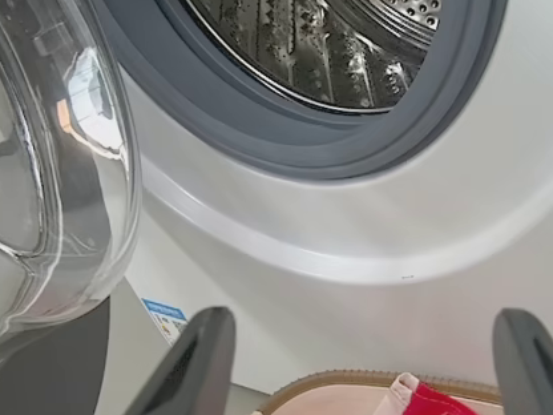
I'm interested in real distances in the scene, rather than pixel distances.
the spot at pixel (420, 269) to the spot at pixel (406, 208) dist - 43 millimetres
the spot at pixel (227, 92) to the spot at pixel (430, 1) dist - 289 millimetres
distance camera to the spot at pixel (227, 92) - 503 millimetres
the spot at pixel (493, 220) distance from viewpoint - 375 millimetres
